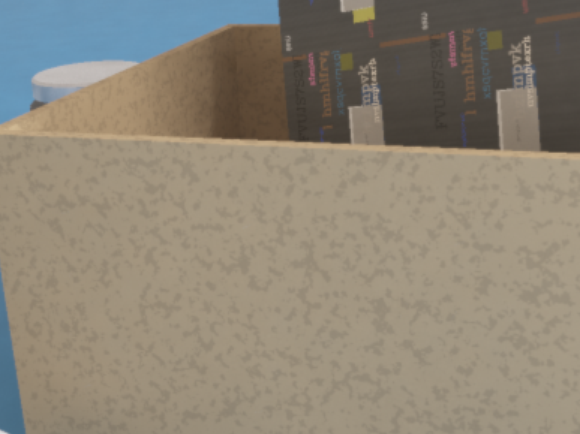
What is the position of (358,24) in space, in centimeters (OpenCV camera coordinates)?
(3.9, -11.0, 60.0)

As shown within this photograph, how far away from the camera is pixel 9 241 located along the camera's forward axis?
19.28 inches

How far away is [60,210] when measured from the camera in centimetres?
47.3

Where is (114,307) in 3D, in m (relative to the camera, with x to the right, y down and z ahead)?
(-0.082, 0.043, 0.481)

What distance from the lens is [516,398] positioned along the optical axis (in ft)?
1.403

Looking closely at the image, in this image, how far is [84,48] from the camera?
169.3cm

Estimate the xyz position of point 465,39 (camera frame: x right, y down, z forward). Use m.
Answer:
(0.093, -0.095, 0.565)

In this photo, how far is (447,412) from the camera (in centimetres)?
44.0

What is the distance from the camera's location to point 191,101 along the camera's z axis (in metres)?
0.671

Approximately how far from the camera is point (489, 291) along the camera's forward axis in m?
0.416

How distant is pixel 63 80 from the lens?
68.6cm

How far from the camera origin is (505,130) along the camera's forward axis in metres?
0.557
